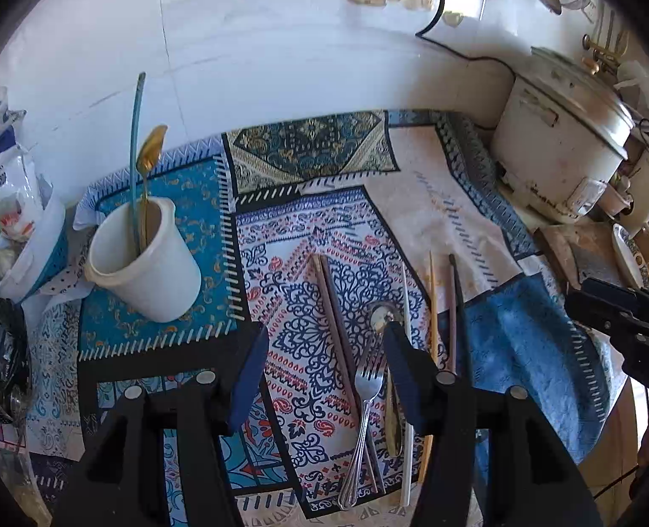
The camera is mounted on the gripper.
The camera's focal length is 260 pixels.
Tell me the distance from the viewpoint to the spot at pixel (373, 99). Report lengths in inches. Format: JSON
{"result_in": 12.9}

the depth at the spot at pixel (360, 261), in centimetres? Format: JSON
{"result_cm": 27.2}

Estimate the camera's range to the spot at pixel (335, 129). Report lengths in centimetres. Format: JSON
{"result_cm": 34.0}

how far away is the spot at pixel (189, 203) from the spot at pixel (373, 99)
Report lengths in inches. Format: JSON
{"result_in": 12.0}

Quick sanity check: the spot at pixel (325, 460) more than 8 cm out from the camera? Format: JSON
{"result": true}

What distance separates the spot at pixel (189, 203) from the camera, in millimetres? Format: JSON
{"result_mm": 311}

